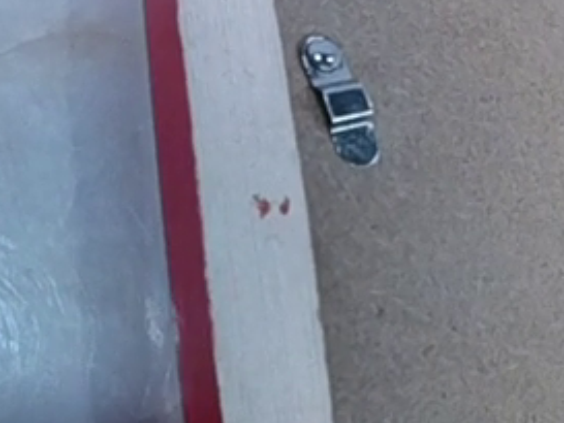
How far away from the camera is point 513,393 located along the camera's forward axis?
117 mm

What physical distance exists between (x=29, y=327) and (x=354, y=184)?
0.055 metres

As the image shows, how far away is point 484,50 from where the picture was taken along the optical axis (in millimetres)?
138

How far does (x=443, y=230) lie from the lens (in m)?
0.121

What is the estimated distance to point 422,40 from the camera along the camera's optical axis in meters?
0.133

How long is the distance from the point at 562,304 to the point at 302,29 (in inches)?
2.64

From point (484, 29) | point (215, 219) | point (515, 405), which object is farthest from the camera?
point (484, 29)

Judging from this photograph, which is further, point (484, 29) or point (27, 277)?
point (484, 29)

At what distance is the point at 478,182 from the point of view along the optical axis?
127mm

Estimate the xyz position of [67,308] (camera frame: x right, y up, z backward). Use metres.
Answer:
(-0.031, -0.014, -0.103)

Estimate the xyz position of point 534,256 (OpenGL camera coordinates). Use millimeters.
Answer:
(45, -7, -126)

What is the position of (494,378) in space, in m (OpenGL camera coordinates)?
(0.036, -0.027, -0.116)

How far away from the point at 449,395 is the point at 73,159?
0.070 metres

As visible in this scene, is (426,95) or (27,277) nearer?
(27,277)

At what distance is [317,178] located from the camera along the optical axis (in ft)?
0.381

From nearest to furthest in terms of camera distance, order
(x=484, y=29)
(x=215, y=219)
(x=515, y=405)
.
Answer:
(x=215, y=219)
(x=515, y=405)
(x=484, y=29)

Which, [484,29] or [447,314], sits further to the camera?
[484,29]

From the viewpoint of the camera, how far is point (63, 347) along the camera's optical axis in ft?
0.331

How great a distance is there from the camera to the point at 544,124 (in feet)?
0.449

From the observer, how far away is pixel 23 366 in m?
0.098

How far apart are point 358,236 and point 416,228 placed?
0.43 inches

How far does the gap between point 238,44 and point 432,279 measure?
49 mm
